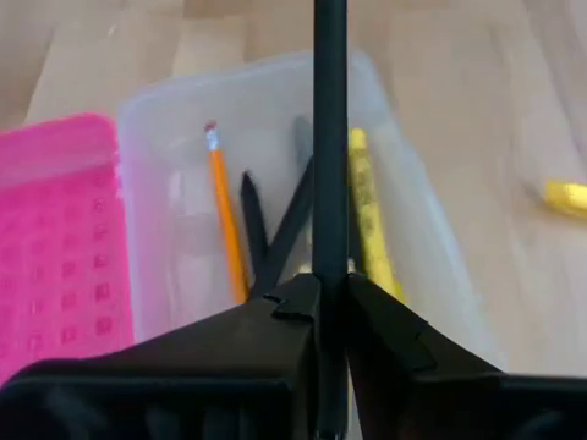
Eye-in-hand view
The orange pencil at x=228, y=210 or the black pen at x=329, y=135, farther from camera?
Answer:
the orange pencil
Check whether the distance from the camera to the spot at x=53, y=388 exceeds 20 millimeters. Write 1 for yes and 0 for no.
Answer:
1
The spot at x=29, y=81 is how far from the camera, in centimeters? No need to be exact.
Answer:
26 centimeters
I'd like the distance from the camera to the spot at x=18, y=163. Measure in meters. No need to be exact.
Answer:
0.21 meters
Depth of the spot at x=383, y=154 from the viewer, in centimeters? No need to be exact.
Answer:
21 centimeters
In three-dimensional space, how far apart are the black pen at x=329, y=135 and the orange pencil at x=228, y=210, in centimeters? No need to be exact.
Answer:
11 centimeters
